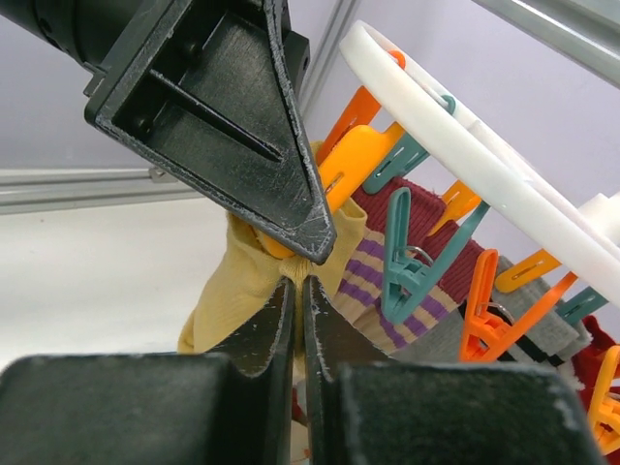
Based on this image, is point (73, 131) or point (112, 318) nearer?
point (112, 318)

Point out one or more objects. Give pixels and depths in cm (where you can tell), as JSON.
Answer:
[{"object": "clip", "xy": [351, 161], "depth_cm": 15.3}, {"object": "striped sock", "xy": [360, 272]}]

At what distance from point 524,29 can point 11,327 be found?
0.57 metres

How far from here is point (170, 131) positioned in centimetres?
13.3

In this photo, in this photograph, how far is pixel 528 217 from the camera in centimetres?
13.2

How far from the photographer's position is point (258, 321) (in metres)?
0.10

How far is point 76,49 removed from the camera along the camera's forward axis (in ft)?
0.52

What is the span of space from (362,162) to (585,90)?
0.45 metres

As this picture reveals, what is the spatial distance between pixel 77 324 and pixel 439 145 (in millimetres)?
500

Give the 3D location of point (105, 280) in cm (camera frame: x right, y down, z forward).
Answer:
(-28.6, 6.2, 52.6)

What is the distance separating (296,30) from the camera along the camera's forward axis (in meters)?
0.71

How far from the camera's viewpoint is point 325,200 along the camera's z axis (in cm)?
13.1

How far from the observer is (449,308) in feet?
0.95

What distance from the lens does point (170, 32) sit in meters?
0.12

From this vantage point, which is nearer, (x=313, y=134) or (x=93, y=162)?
(x=93, y=162)

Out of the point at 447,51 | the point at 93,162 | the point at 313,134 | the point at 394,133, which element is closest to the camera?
the point at 394,133

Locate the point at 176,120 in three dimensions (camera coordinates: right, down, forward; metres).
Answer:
(-0.047, -0.040, 0.133)

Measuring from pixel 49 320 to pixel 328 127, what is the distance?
0.61m
